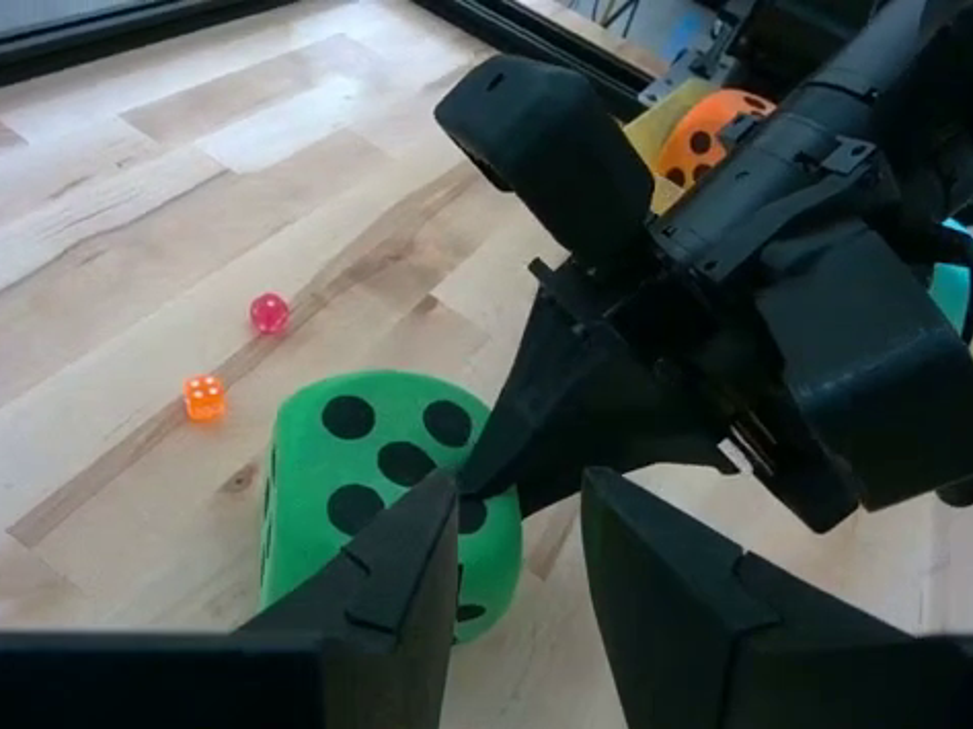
Q: A list of the two items meant to run from left to right was accidentally written right to left. Which item heads that mistaken list, the orange-red die at pixel 692,155 or the orange die at pixel 204,391?
A: the orange-red die
Q: Suppose the orange die at pixel 204,391 is moved to where the orange-red die at pixel 692,155 now sits. Which way does it go in the image, right or left?
A: right
Q: If you crop this photo a little at a time from the top edge, which of the orange-red die at pixel 692,155 or the orange die at pixel 204,391 gets cut off first?
A: the orange-red die
Q: If you scatter-plot the objects' pixel coordinates on matplotlib's default y-up axes without inverting them, which of the orange die at pixel 204,391 or the orange-red die at pixel 692,155 is plotted lower?
A: the orange-red die
